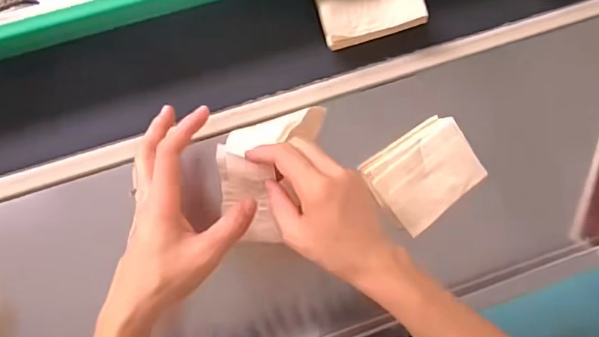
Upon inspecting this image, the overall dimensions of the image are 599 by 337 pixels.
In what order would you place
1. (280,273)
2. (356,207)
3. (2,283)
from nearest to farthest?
(356,207)
(280,273)
(2,283)

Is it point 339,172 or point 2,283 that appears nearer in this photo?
point 339,172

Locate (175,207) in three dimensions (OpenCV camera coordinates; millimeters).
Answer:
(-96, 30, 389)

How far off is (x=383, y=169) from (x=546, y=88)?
661 mm

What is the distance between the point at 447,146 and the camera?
490 mm

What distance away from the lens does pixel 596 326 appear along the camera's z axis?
4.940ft

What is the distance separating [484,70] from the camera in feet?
3.597

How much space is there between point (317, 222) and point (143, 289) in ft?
0.448

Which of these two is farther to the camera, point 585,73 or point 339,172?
point 585,73

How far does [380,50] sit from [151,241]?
0.286m

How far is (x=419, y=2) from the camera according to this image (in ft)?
1.547

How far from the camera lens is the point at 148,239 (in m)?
0.380

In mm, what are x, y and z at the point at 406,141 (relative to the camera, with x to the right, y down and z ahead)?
(110, -28, 500)

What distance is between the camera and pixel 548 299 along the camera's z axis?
59.19 inches

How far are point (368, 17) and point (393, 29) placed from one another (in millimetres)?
28

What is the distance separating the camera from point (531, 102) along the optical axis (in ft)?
3.322

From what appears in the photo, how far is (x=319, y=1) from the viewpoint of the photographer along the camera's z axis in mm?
472

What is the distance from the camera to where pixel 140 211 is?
0.396m

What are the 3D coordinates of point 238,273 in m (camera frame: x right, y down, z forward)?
(-0.069, 0.119, 0.575)

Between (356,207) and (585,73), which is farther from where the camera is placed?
(585,73)

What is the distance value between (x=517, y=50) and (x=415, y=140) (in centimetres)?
64.7

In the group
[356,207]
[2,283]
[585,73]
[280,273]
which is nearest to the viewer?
[356,207]

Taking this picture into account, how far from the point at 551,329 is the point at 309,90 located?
1.387m
